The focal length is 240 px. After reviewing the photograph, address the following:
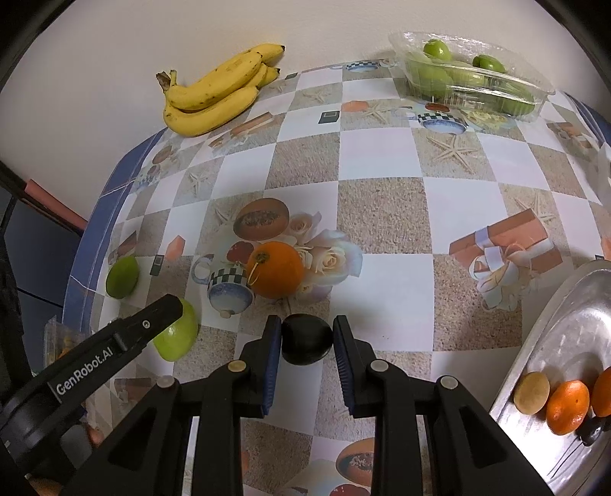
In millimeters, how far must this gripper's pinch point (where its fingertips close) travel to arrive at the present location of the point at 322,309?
23

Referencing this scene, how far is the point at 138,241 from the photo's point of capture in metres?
0.257

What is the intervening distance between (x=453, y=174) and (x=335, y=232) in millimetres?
107

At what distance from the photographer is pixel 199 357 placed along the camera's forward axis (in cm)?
16.7

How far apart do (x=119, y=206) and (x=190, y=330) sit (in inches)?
14.17

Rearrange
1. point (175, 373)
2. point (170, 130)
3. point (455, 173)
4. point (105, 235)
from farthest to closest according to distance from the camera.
point (170, 130), point (105, 235), point (175, 373), point (455, 173)

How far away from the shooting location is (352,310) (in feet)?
0.467

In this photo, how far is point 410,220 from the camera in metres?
0.148

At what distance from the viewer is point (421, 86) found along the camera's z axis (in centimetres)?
16.6

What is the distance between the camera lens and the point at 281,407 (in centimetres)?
13.3

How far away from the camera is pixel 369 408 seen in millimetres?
65

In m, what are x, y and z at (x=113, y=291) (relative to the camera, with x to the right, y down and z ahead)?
(-0.224, 0.034, 0.206)

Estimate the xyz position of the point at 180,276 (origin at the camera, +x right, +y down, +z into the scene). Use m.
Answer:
(-0.120, 0.013, 0.204)

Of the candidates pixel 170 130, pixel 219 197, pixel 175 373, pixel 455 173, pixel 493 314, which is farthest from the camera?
pixel 170 130

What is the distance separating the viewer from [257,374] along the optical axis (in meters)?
0.076

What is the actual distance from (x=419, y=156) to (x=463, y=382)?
0.554 feet

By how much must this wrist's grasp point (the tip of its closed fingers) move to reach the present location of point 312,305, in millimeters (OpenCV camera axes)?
(4, -8, 23)

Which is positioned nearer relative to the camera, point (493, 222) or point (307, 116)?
point (493, 222)

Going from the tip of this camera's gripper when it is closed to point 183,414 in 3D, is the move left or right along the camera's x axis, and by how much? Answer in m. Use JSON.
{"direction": "left", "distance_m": 0.043}

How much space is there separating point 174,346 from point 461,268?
0.209m

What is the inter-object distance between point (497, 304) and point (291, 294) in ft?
0.461

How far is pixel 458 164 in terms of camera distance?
14.7 cm

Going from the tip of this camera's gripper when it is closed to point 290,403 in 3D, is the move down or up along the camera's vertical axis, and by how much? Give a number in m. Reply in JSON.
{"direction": "down", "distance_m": 0.056}

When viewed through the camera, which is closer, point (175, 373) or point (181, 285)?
point (175, 373)

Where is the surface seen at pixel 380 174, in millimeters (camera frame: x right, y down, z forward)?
(59, -68, 167)

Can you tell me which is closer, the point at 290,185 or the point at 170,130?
the point at 290,185

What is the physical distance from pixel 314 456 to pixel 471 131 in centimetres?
29.4
